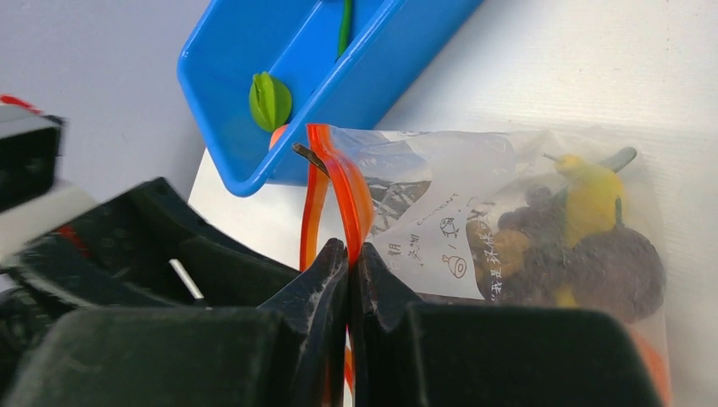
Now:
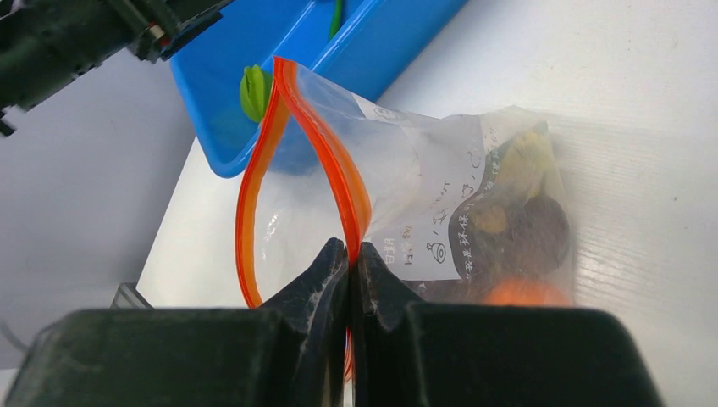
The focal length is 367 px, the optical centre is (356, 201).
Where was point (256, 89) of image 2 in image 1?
[266, 97]
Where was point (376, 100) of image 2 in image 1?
[391, 106]
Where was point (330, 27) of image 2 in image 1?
[340, 31]
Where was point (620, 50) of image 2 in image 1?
[657, 50]
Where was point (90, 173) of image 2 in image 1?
[103, 188]
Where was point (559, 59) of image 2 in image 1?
[588, 61]
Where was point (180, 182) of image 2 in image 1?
[193, 192]
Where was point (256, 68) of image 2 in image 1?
[264, 75]
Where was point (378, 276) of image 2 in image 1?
on the gripper
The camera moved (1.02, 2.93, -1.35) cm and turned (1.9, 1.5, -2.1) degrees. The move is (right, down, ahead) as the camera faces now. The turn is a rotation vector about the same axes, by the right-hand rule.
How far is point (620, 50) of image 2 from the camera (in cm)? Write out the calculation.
Match in image 1: (657, 50)
Lens distortion: small
Without the rotation = (657, 50) rotated by (-1.9, -1.5, 2.1) degrees = (643, 78)
Shift in y = 78 − 50 = 28 px
Pixels from centre = 78 − 201 = -123 px
Depth = (focal length × move down − pixels from centre × move ahead) ÷ shift = (367 × 2.93 − (-123) × (-1.35)) ÷ 28 = (1075.31 − 166.05) ÷ 28 = 909.26 ÷ 28 = 32.5 cm
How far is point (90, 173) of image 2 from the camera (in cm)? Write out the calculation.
Match in image 1: (103, 188)
Lens distortion: small
Without the rotation = (103, 188) rotated by (-1.9, -1.5, 2.1) degrees = (89, 190)
Shift in y = 190 − 173 = 17 px
Pixels from centre = 190 − 201 = -11 px
Depth = (focal length × move down − pixels from centre × move ahead) ÷ shift = (367 × 2.93 − (-11) × (-1.35)) ÷ 17 = (1075.31 − 14.85) ÷ 17 = 1060.46 ÷ 17 = 62.4 cm
